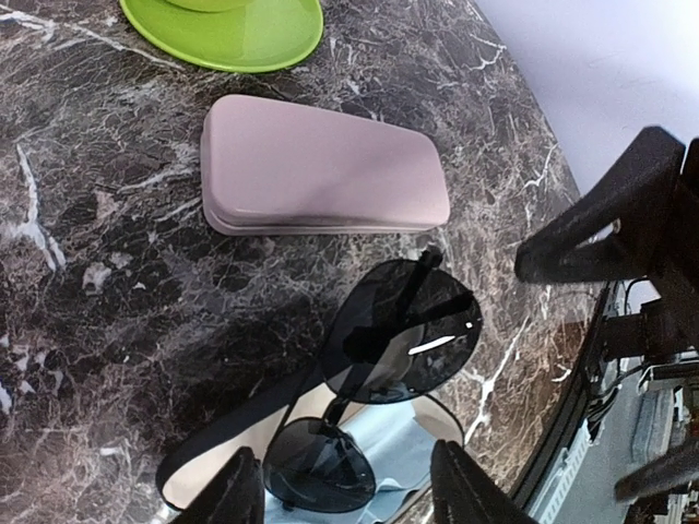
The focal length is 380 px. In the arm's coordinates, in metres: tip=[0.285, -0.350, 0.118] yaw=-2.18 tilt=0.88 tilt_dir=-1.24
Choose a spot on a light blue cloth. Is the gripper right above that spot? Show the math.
Light blue cloth: at (394, 442)
Spot straight below the gripper: (267, 430)
Error right in the picture ≈ 0.092 m
Error up in the picture ≈ -0.022 m
Picture right, in the arm's axes = (cos(yaw), sin(yaw)) = (cos(-2.18), sin(-2.18)) = (-0.572, -0.820)
Picture up, in the arm's axes = (-sin(yaw), cos(yaw)) = (0.820, -0.572)
Move = error right · picture right + error up · picture up = 0.092 · (-0.572, -0.820) + (-0.022) · (0.820, -0.572) = (-0.071, -0.063) m
Target = tip + move = (0.285, -0.350) + (-0.071, -0.063) = (0.214, -0.413) m
Distance to move = √((-0.071)² + (-0.063)²) = 0.095 m
Lined up (within 0.02 m)? 0.095 ≥ 0.02, so no
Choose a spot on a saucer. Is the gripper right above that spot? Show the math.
Saucer: at (263, 35)
Spot straight below the gripper: (267, 430)
Error right in the picture ≈ -0.002 m
Error up in the picture ≈ 0.239 m
Picture right, in the arm's axes = (cos(yaw), sin(yaw)) = (cos(-2.18), sin(-2.18)) = (-0.572, -0.820)
Picture up, in the arm's axes = (-sin(yaw), cos(yaw)) = (0.820, -0.572)
Move = error right · picture right + error up · picture up = -0.002 · (-0.572, -0.820) + 0.239 · (0.820, -0.572) = (0.197, -0.135) m
Target = tip + move = (0.285, -0.350) + (0.197, -0.135) = (0.482, -0.485) m
Distance to move = √(0.197² + (-0.135)²) = 0.239 m
Lined up (within 0.02 m)? 0.239 ≥ 0.02, so no
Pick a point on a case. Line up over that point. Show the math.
Case: at (289, 168)
Spot straight below the gripper: (267, 430)
Error right in the picture ≈ 0.015 m
Error up in the picture ≈ 0.124 m
Picture right, in the arm's axes = (cos(yaw), sin(yaw)) = (cos(-2.18), sin(-2.18)) = (-0.572, -0.820)
Picture up, in the arm's axes = (-sin(yaw), cos(yaw)) = (0.820, -0.572)
Move = error right · picture right + error up · picture up = 0.015 · (-0.572, -0.820) + 0.124 · (0.820, -0.572) = (0.093, -0.083) m
Target = tip + move = (0.285, -0.350) + (0.093, -0.083) = (0.378, -0.433) m
Distance to move = √(0.093² + (-0.083)²) = 0.125 m
Lined up before the move (within 0.02 m)? 0.125 ≥ 0.02, so no
